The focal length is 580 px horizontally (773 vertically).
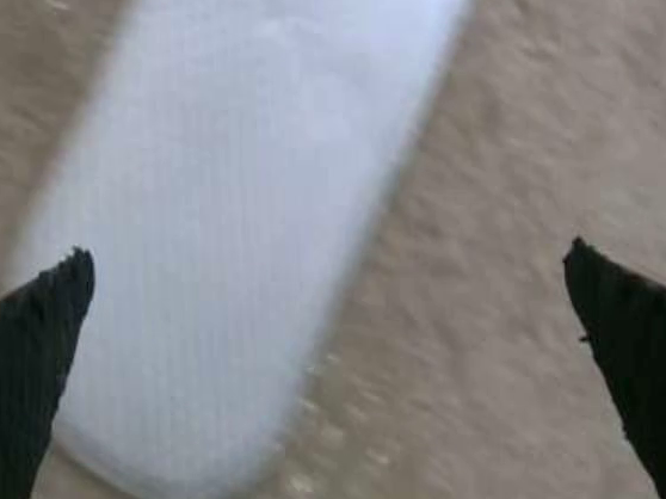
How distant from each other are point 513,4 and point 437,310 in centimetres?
10.8

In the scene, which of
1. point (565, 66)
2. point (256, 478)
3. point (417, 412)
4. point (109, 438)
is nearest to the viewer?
point (109, 438)

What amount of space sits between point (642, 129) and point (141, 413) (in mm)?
255

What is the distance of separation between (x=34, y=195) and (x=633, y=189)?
10.09 inches

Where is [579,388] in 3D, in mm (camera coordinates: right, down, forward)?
(102, 43, 248)

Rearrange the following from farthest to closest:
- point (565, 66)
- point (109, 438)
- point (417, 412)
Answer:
point (565, 66) → point (417, 412) → point (109, 438)

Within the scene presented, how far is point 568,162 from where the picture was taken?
25.9 cm

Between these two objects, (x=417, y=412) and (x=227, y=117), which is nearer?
(x=227, y=117)

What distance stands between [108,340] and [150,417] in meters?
0.019

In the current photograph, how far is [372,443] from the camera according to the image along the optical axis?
0.193 meters

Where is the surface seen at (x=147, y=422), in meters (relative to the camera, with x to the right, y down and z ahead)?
(-0.049, 0.034, 0.148)

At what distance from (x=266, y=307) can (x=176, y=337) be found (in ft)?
0.090

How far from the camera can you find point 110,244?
0.478ft

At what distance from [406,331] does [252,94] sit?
3.22 inches

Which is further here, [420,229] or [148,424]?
[420,229]

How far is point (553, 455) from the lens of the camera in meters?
0.236

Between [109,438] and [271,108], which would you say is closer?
[109,438]

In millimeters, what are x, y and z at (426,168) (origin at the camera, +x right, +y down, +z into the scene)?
(34, -22, 217)

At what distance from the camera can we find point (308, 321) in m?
0.179

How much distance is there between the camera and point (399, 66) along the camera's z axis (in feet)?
0.661

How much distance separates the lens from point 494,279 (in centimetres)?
22.9

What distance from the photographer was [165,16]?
0.517ft

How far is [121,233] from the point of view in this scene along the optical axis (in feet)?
0.484
